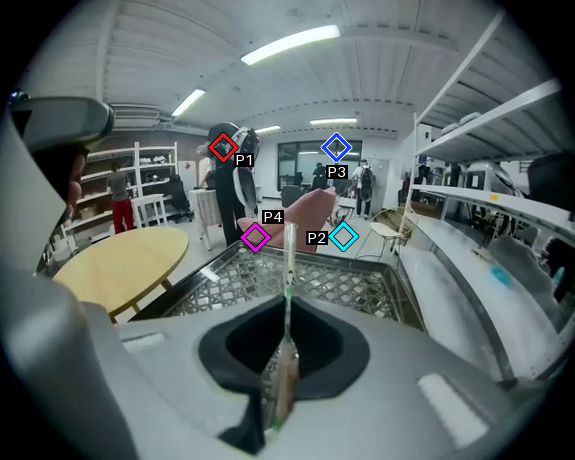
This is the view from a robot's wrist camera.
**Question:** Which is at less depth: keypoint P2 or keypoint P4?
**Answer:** keypoint P4

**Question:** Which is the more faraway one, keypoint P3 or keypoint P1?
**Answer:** keypoint P3

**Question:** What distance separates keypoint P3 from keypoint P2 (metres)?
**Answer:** 3.63

